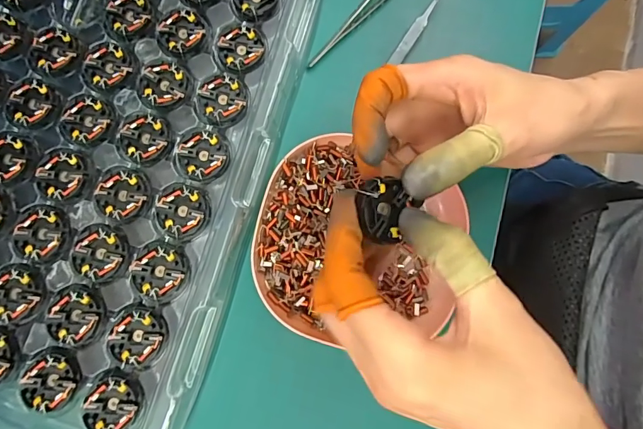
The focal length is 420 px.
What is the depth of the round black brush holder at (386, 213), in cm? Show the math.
Edge pixels: (387, 177), (386, 244)
Physical size ~ 3.2 cm
Size in pixels = sqrt((387 - 386)**2 + (244 - 177)**2) = 67 px
Distance = focal length * physical size / size in pixels = 420 * 3.2 / 67 = 20.1 cm
